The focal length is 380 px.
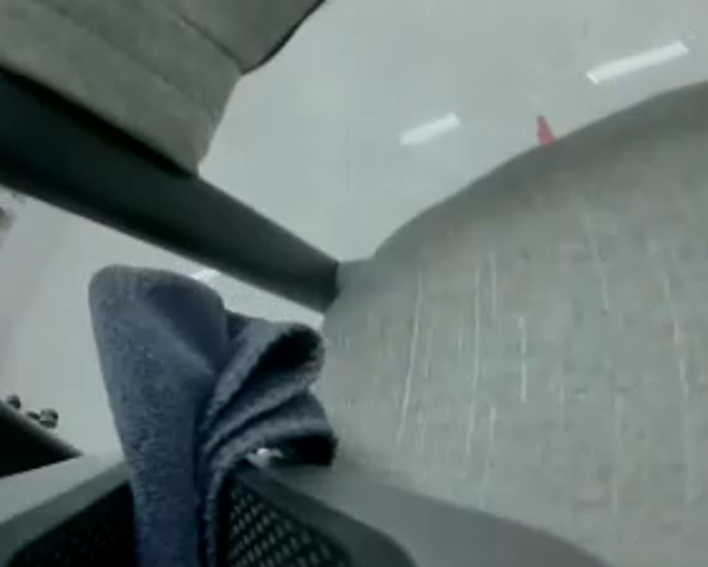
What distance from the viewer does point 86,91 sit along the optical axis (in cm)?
9.3

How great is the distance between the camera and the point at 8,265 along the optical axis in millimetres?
1463

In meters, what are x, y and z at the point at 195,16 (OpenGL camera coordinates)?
(-0.053, 0.106, -0.121)

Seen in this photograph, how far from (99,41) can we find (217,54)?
5.2cm

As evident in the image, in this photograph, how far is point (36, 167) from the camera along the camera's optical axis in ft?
0.279

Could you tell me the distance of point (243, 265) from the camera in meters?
0.168

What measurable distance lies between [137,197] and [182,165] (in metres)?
0.025

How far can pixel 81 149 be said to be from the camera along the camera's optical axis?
0.318ft

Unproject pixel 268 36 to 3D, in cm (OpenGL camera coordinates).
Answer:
(-3.0, 10.9, -14.8)

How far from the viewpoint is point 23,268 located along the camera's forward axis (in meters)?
1.542

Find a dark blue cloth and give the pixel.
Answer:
(187,386)

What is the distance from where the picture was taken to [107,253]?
54.85 inches

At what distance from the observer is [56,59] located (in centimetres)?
8.2

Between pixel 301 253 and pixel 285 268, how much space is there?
0.045 ft
